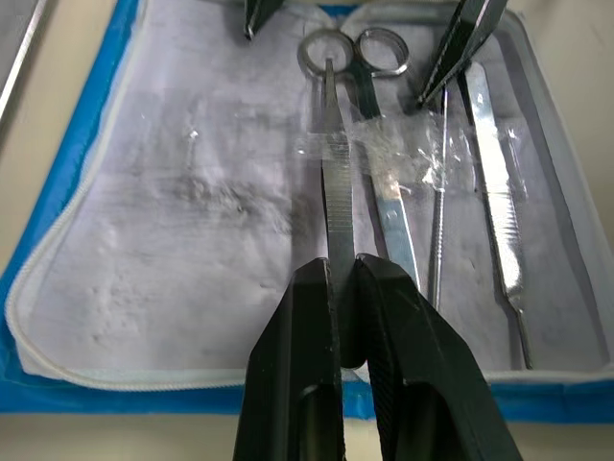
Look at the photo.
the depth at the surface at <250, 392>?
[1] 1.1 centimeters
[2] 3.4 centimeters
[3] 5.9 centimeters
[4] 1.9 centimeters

[3] 5.9 centimeters

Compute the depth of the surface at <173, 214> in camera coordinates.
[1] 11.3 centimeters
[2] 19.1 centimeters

[1] 11.3 centimeters

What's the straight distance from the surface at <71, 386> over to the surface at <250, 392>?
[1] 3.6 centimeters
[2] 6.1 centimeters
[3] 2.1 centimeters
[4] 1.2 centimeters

[2] 6.1 centimeters

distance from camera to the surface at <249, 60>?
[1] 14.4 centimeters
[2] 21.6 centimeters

[1] 14.4 centimeters

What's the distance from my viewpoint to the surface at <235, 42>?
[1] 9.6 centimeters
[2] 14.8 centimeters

[2] 14.8 centimeters

